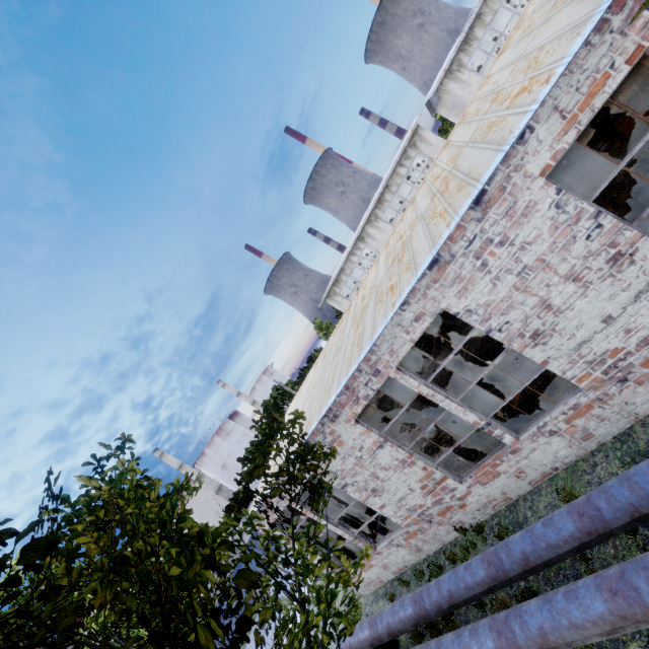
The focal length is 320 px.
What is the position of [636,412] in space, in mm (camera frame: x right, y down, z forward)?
(5882, 1655, 6121)

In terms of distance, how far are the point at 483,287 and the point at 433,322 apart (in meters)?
11.1

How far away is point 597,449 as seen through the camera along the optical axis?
6.61 meters

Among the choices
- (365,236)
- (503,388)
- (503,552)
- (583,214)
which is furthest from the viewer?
(365,236)

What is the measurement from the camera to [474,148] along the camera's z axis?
652 centimetres

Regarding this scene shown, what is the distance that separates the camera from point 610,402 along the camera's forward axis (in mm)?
6168

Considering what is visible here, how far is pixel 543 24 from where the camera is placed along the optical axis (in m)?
6.06

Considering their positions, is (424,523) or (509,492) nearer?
(509,492)

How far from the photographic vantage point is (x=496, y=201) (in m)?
5.25

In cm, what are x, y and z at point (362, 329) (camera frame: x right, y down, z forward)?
(100, 12, 851)

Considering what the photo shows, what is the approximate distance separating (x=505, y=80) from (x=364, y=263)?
3873 centimetres

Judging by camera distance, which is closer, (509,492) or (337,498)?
(509,492)

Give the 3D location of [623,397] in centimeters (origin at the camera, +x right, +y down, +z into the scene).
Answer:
(558, 135, 606)

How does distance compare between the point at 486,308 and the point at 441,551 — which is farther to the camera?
the point at 441,551

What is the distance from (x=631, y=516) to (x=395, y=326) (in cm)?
440

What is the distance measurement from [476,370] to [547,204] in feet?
29.7

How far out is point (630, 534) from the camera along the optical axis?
5.22m

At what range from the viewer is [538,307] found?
579cm

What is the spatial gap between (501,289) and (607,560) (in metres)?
4.84

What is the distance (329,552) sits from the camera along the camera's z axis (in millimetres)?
5645

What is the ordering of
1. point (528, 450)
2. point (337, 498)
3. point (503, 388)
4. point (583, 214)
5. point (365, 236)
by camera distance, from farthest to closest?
point (365, 236) → point (337, 498) → point (503, 388) → point (528, 450) → point (583, 214)

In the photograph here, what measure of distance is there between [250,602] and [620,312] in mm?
32424

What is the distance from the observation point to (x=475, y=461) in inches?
386
